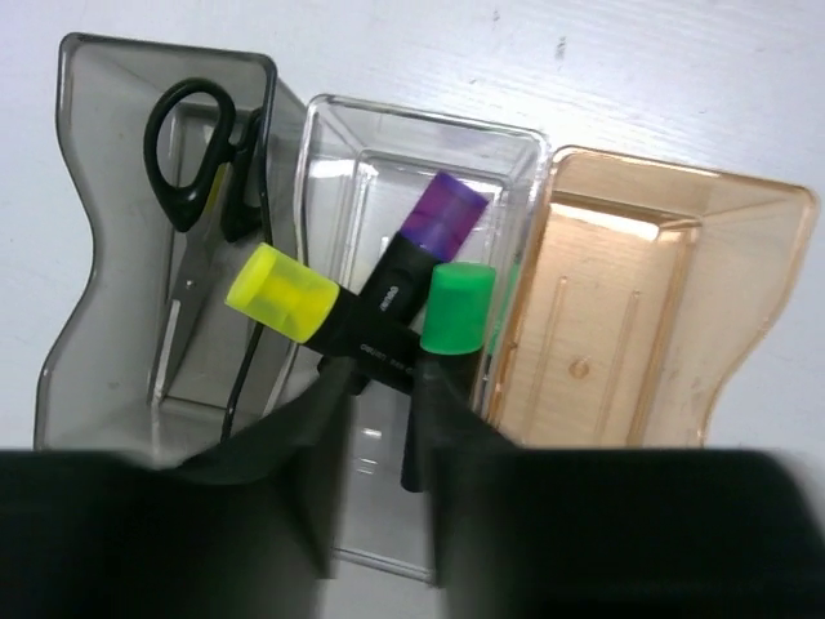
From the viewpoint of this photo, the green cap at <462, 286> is 19 cm away.
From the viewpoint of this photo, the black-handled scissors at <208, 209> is 22 cm away.
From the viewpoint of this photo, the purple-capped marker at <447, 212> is 21 cm away.
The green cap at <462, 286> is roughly 2 cm across.
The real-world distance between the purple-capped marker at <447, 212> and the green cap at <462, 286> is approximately 4 cm.
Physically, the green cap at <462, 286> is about 3 cm in length.
